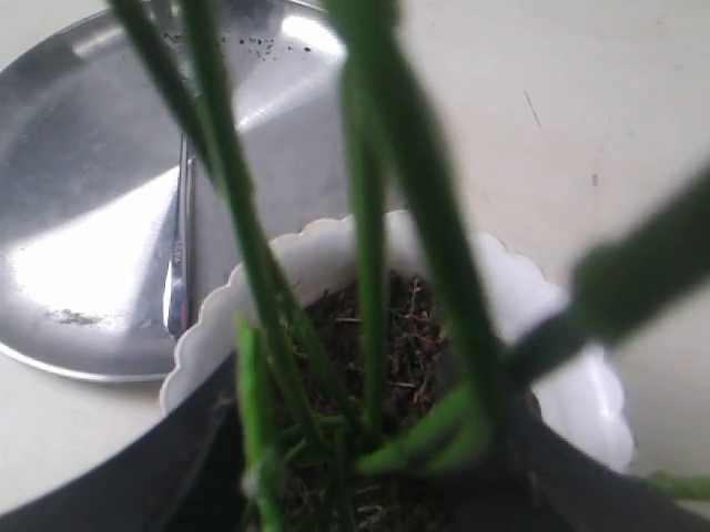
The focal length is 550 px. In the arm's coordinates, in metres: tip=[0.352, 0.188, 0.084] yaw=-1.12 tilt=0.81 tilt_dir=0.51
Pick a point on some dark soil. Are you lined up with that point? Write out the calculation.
Dark soil: pixel (391, 504)
Where the gripper would land if lowered straight down: (362, 440)
Error right in the picture ≈ 0.010 m
Error up in the picture ≈ -0.021 m
Picture right, in the arm's axes = (cos(yaw), sin(yaw)) = (cos(-1.12), sin(-1.12)) = (0.436, -0.900)
Picture up, in the arm's axes = (-sin(yaw), cos(yaw)) = (0.900, 0.436)
Move = error right × picture right + error up × picture up = 0.010 × (0.436, -0.900) + (-0.021) × (0.900, 0.436) = (-0.015, -0.018) m
New position = tip + move = (0.352, 0.188) + (-0.015, -0.018) = (0.337, 0.170) m
Length of the move = √((-0.015)² + (-0.018)²) = 0.023 m
Lined up (within 0.02 m)? 0.023 ≥ 0.02, so no
